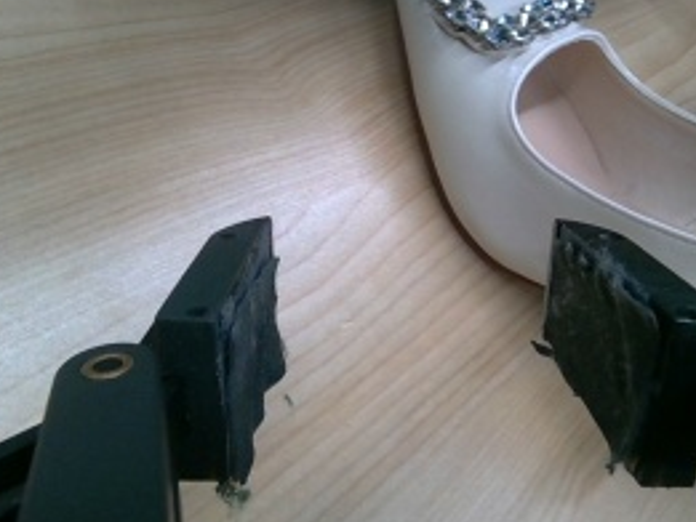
What is the distance between the camera and pixel (518, 243)? Use meters.

0.180 metres

What is the distance between the camera and pixel (364, 182)? Use meters.

0.188 metres

What is the distance between the camera and pixel (300, 91)? Use meters.

0.190 metres

